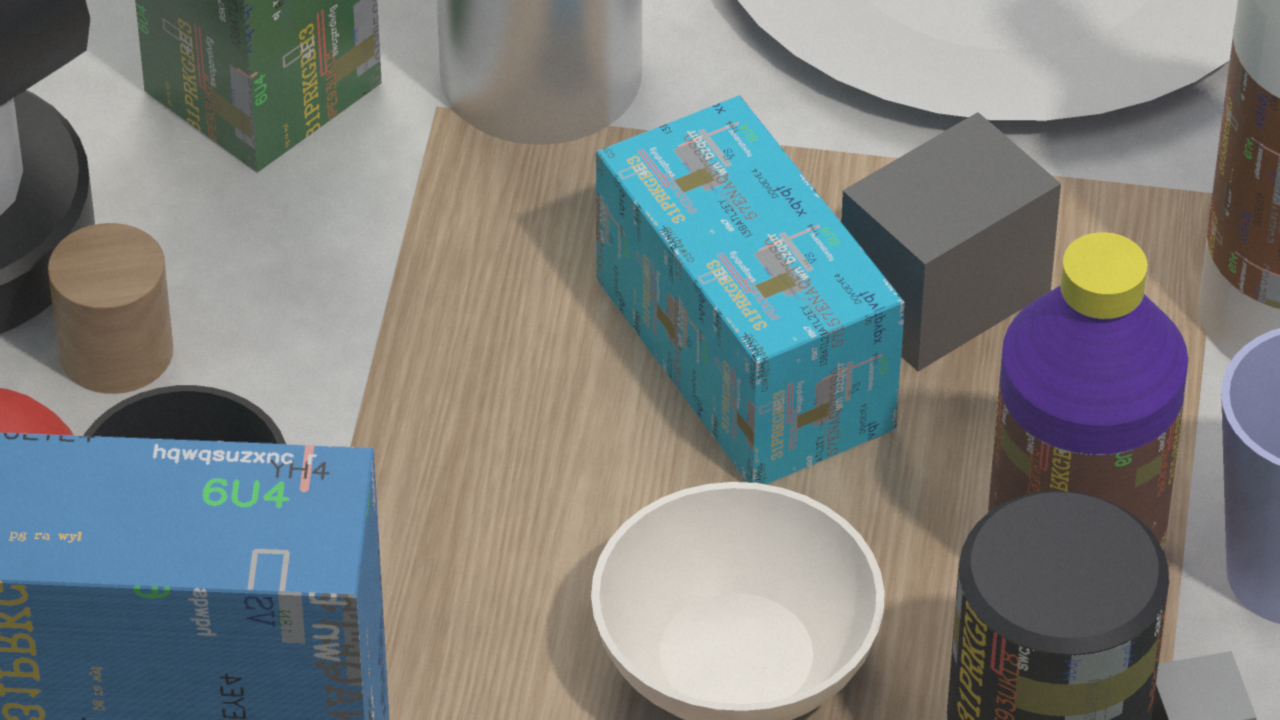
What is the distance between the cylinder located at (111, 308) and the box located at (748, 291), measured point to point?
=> 0.25 m
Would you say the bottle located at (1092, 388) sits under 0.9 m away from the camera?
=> no
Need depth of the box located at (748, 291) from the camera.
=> 1.86 m
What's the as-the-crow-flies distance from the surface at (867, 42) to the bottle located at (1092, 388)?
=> 0.32 m
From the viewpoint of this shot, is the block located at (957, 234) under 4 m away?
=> yes
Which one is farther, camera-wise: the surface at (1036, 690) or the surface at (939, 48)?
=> the surface at (939, 48)
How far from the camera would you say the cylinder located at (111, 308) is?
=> 1.89 m
